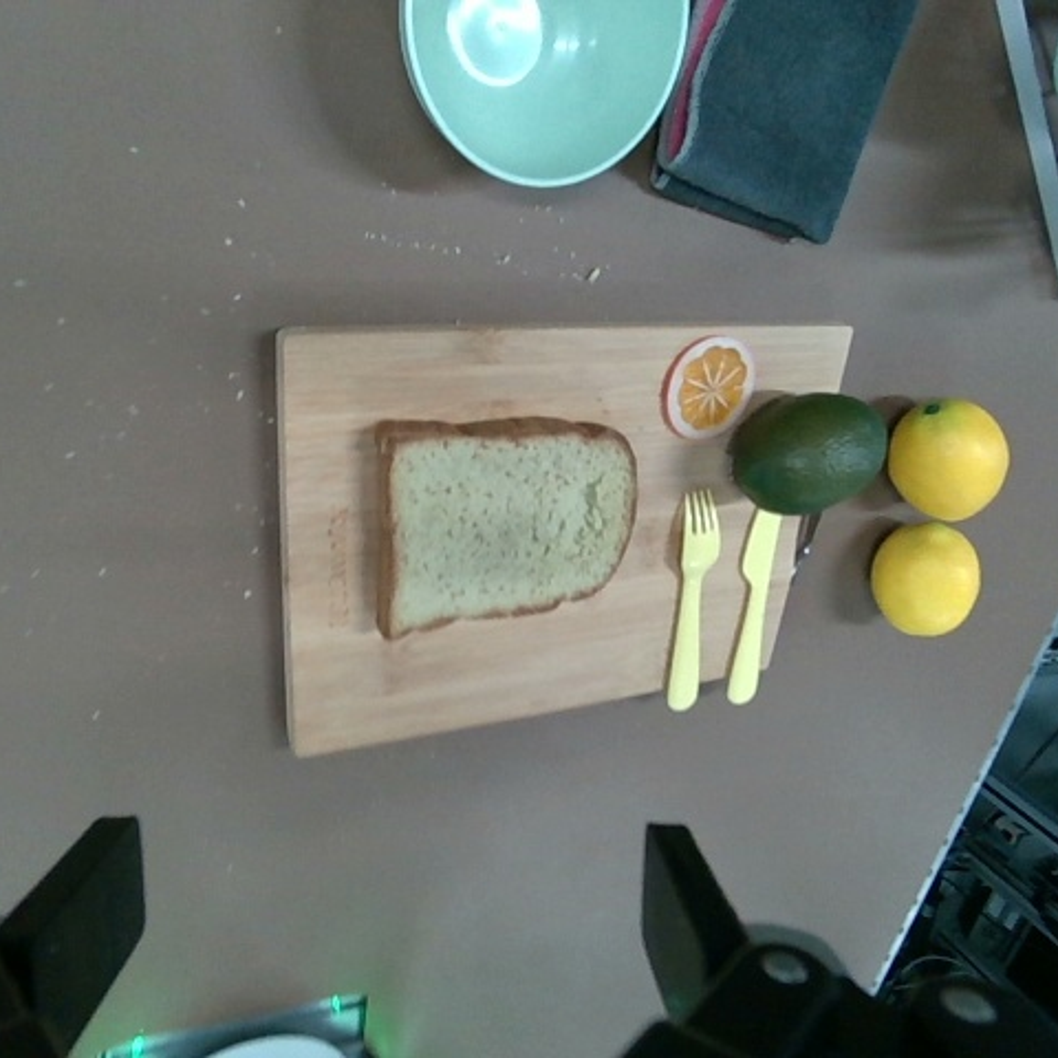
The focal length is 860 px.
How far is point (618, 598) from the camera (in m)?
0.512
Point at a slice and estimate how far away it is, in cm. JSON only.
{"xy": [508, 512], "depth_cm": 43.8}
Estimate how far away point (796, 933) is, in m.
0.774
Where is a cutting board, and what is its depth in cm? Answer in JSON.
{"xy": [360, 688], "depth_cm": 47.5}
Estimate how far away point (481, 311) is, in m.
0.424
